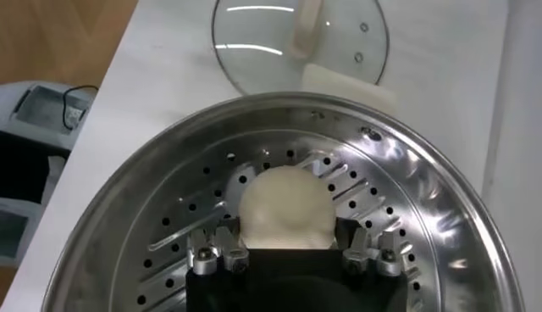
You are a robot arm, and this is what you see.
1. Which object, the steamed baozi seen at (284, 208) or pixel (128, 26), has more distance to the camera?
pixel (128, 26)
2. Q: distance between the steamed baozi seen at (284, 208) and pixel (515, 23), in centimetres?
56.4
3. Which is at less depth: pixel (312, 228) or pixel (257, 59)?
pixel (312, 228)
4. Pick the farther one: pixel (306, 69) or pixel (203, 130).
pixel (306, 69)
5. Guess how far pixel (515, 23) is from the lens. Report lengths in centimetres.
48.6
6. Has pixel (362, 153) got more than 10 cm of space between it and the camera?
yes
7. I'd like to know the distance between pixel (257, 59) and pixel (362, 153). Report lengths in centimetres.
25.0
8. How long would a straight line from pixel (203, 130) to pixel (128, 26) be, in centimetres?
34.3
